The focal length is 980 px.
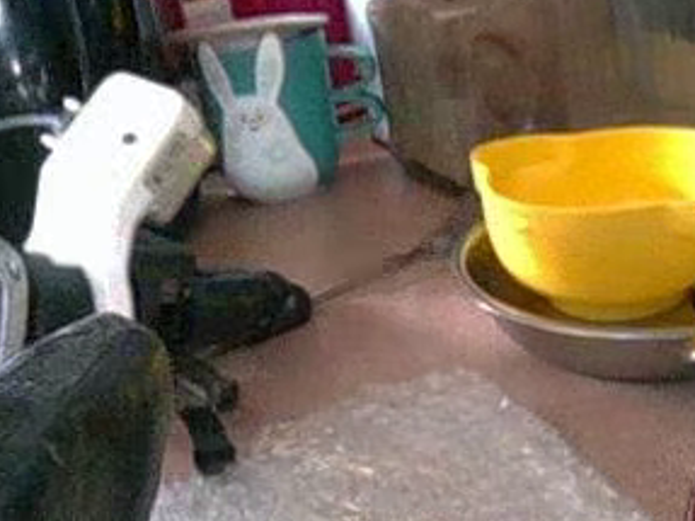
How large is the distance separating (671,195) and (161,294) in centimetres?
22.5

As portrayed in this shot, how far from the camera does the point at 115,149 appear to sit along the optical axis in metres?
0.361

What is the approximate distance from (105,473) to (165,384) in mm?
19

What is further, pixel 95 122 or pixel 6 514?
pixel 95 122

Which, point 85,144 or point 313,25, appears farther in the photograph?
point 313,25

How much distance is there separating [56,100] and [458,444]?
0.984ft

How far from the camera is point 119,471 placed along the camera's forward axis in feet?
0.275

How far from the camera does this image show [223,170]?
0.607m

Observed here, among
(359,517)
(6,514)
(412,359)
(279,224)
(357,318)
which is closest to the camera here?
(6,514)

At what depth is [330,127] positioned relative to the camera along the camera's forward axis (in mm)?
602

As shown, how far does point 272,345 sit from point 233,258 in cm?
11.9

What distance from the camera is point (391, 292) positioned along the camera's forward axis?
462 millimetres

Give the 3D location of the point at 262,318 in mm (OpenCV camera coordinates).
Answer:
(-37, 26, 429)

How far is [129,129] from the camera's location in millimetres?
364

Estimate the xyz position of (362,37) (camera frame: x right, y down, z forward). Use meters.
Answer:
(0.010, -0.143, 0.632)

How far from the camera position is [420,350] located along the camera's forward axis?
399 millimetres

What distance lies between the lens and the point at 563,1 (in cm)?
50.1

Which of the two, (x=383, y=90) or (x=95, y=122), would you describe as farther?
(x=383, y=90)

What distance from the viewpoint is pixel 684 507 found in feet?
0.929

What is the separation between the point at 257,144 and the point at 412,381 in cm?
27.4

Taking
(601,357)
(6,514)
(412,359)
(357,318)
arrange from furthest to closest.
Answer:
1. (357,318)
2. (412,359)
3. (601,357)
4. (6,514)

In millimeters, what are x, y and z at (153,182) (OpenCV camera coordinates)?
(-70, -28, 359)

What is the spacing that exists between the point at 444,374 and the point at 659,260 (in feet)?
0.306
